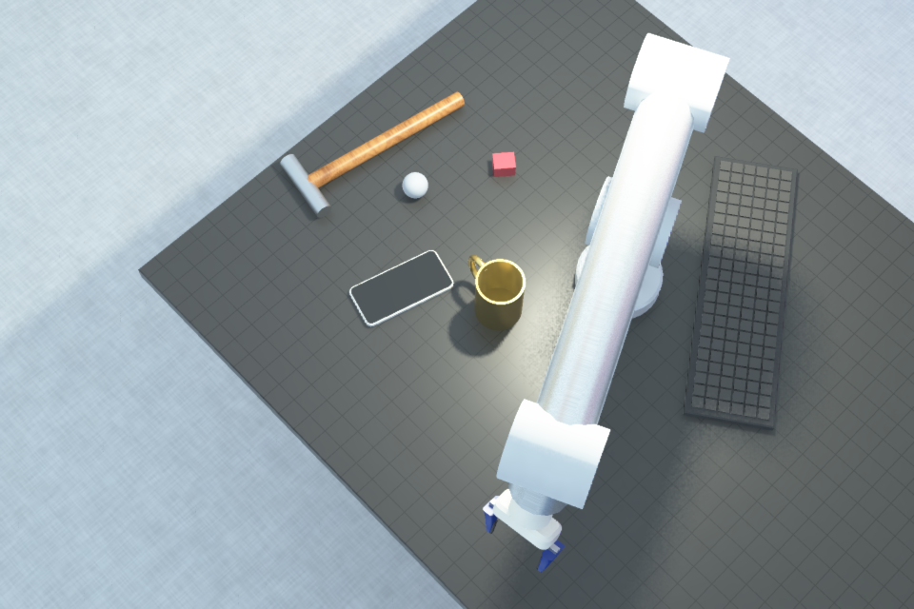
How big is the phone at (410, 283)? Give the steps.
True size: about 14.4 cm
Edge pixels: (357, 309), (443, 267)
Size in pixels = sqrt((443 - 357)^2 + (309 - 267)^2) = 96 px
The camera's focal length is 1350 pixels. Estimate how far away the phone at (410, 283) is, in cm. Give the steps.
Depth = focal length * true size / size in pixels = 1350 * 14.4 / 96 = 202.5 cm
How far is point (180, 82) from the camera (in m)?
2.900
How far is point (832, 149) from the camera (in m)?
2.839
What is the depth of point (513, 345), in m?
1.989
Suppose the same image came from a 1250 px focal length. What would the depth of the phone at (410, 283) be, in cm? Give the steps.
Depth = focal length * true size / size in pixels = 1250 * 14.4 / 96 = 187.5 cm
